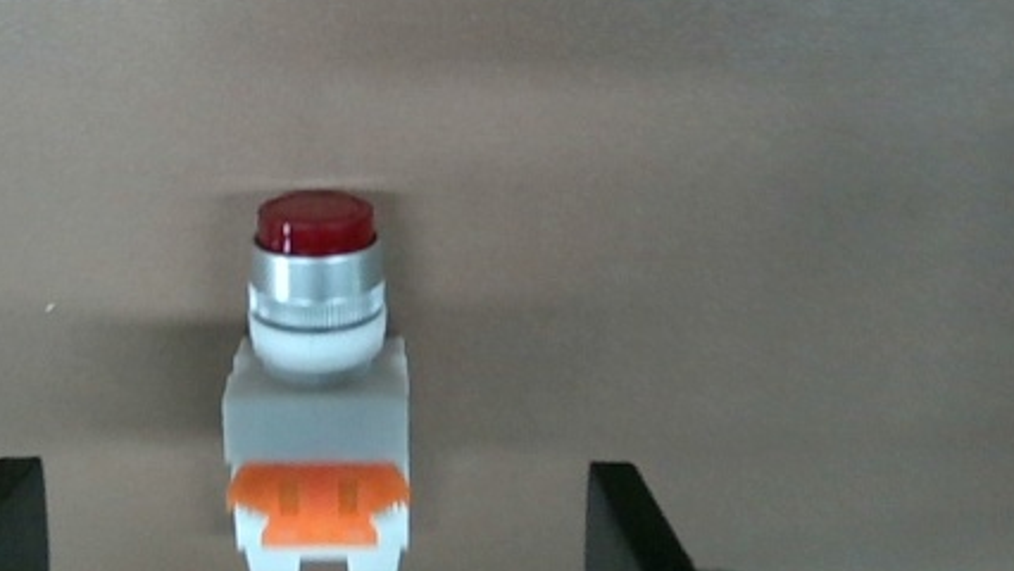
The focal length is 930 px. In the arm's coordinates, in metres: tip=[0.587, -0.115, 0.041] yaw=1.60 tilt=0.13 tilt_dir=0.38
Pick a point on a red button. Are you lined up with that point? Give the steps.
Red button: at (315, 391)
Going straight down, the gripper lands at: (317, 457)
Error right in the picture ≈ -0.001 m
Error up in the picture ≈ 0.014 m
Picture right, in the arm's axes = (cos(yaw), sin(yaw)) = (cos(1.60), sin(1.60)) = (-0.029, 1.000)
Picture up, in the arm's axes = (-sin(yaw), cos(yaw)) = (-1.000, -0.029)
Move = error right · picture right + error up · picture up = -0.001 · (-0.029, 1.000) + 0.014 · (-1.000, -0.029) = (-0.014, -0.001) m
Goal = tip + move = (0.587, -0.115) + (-0.014, -0.001) = (0.573, -0.116) m
Length of the move = √((-0.014)² + (-0.001)²) = 0.014 m
Lined up (within 0.02 m)? 0.014 < 0.02, so yes
